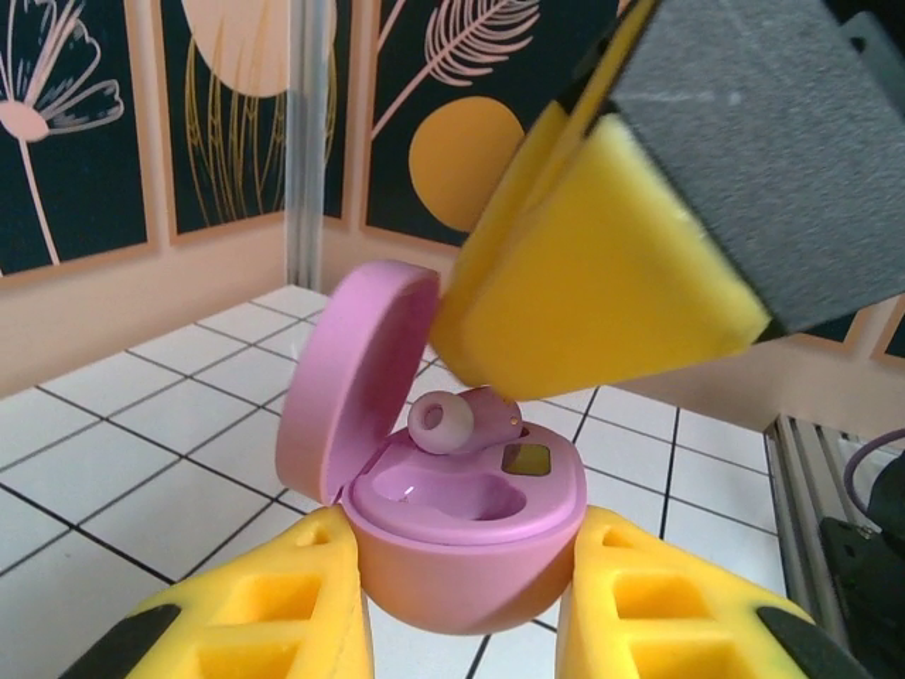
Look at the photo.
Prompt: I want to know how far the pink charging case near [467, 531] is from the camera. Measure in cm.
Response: 7.5 centimetres.

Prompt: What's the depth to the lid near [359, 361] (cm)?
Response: 7.9 centimetres.

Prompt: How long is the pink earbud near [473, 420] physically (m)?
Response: 0.021 metres.

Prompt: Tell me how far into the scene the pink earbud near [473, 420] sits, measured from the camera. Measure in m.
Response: 0.098 metres.

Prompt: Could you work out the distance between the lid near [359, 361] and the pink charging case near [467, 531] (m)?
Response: 0.027 metres.

